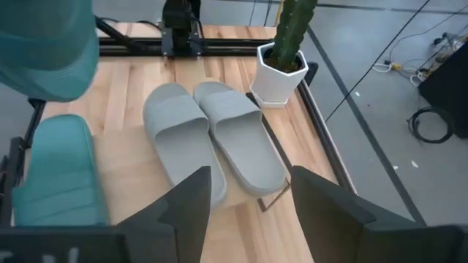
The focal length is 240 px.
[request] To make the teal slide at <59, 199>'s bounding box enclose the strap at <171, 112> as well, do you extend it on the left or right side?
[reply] right
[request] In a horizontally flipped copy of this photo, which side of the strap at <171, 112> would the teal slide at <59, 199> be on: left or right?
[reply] right
